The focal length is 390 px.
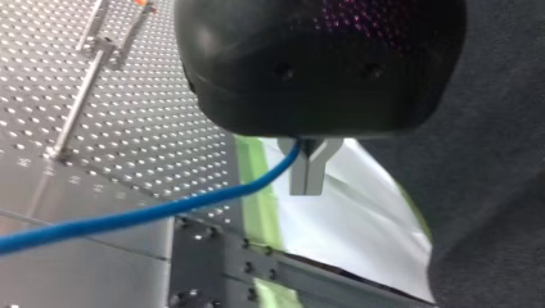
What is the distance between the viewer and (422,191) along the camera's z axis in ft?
2.690

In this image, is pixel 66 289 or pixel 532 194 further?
pixel 532 194

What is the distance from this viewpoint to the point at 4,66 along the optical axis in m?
0.383

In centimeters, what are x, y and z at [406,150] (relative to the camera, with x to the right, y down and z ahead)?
(28.4, -3.4, 85.6)

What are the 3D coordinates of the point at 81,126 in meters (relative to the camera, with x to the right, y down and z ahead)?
(-0.196, -0.040, 0.393)

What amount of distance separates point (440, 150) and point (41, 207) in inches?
28.44

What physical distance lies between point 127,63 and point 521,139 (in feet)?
2.094

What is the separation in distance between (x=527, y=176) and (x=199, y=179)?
0.486 m

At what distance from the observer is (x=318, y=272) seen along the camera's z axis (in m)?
0.462

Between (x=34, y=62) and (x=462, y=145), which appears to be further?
(x=462, y=145)

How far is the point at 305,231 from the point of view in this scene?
0.498 meters

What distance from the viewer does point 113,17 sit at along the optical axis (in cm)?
59.5

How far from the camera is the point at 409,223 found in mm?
742

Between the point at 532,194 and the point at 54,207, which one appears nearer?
the point at 54,207

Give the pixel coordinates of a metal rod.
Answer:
[76,102]

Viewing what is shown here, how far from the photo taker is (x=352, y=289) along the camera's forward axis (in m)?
0.485

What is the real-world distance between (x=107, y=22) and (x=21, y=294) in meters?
0.442

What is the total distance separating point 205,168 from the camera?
0.462 meters
